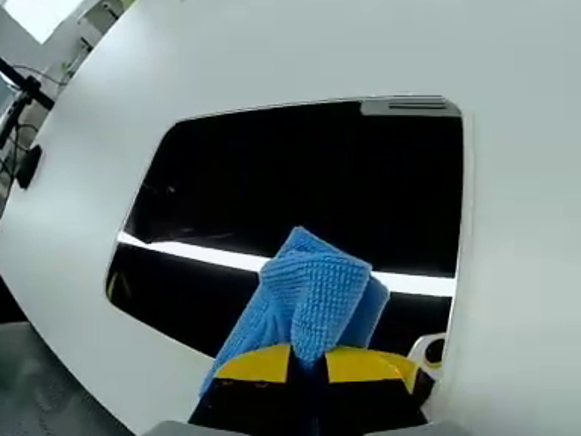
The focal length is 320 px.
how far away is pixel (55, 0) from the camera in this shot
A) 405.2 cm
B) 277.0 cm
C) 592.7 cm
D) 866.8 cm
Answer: B)
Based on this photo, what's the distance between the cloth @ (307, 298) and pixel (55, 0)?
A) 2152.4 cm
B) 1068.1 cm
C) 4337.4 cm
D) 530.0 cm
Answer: D)
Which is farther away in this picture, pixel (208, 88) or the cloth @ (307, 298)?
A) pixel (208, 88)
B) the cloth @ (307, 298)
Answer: A)
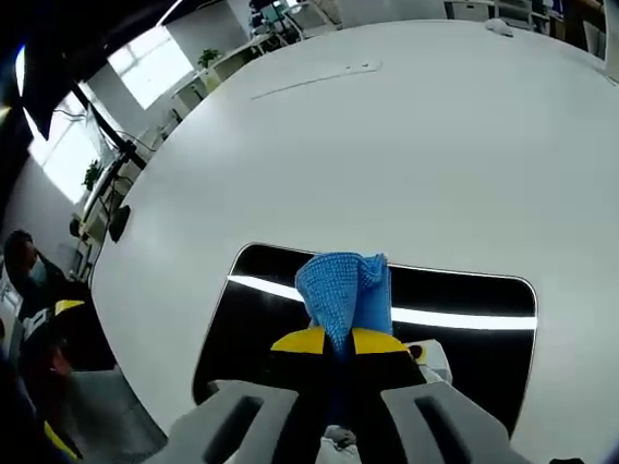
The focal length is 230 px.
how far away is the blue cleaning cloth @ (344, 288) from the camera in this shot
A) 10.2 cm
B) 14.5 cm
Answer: A)
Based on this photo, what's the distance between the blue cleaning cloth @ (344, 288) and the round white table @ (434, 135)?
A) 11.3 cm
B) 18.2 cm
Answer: B)
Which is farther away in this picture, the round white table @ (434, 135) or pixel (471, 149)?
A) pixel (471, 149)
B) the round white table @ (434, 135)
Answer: B)
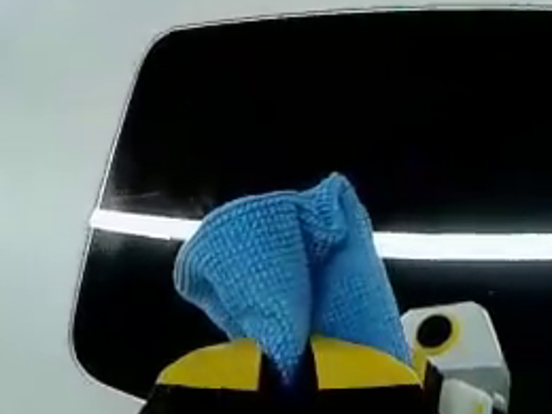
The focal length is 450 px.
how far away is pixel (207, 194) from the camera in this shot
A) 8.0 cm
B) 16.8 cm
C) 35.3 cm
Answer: B)
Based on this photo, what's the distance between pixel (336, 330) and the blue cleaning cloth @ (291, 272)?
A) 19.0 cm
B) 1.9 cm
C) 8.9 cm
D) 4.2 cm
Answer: B)
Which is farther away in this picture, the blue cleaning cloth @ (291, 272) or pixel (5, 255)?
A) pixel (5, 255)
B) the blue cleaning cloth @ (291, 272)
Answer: A)
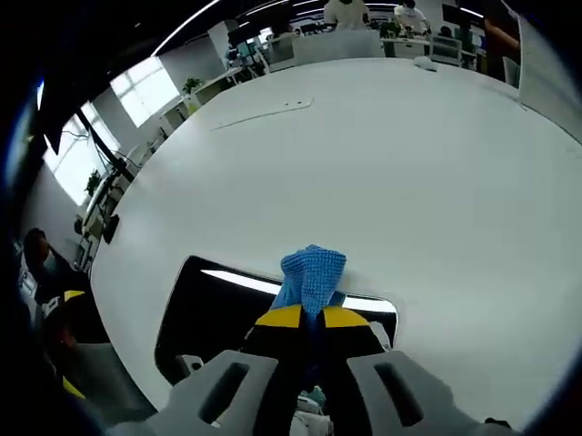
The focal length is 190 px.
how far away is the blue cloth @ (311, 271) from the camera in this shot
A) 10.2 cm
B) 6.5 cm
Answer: A)
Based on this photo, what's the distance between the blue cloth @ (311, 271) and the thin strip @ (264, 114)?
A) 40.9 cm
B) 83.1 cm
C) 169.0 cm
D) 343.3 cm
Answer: A)
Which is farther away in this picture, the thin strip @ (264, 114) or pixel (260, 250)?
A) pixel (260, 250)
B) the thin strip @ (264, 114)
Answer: B)
